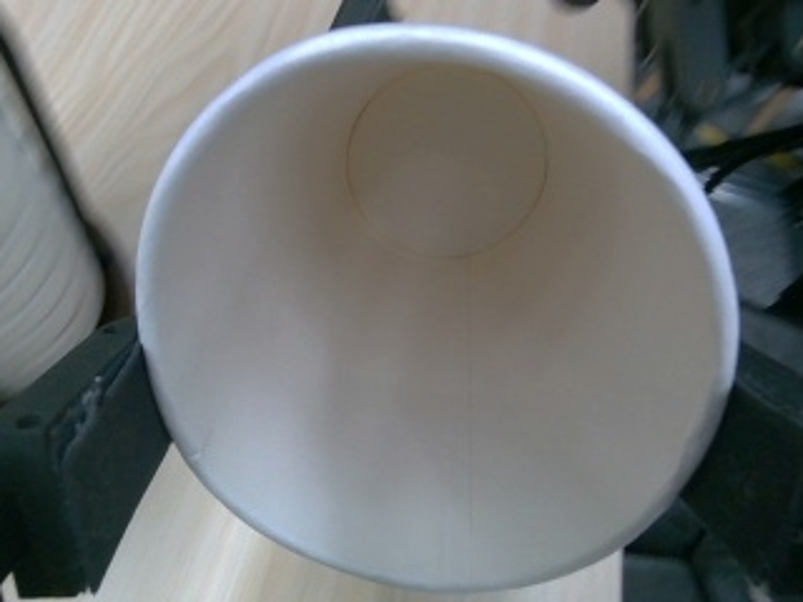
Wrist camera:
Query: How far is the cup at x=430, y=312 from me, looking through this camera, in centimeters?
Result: Around 13.8 centimeters.
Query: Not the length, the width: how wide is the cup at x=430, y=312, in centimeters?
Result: Around 7.8 centimeters.
